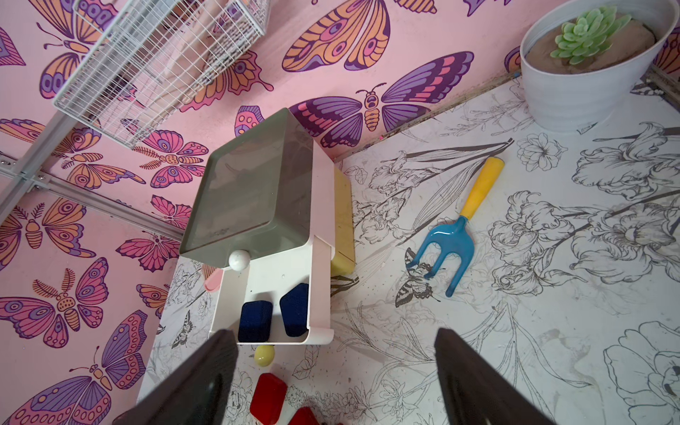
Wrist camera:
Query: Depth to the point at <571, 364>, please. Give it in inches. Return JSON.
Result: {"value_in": 10.2}
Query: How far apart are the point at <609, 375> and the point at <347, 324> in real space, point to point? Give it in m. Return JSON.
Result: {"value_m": 0.306}
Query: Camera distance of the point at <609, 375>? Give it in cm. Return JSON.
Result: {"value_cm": 24.4}
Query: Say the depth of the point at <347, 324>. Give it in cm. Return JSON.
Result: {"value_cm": 40.8}
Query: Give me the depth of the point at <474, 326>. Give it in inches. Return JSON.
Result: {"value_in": 12.5}
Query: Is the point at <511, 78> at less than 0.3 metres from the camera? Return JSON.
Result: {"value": false}
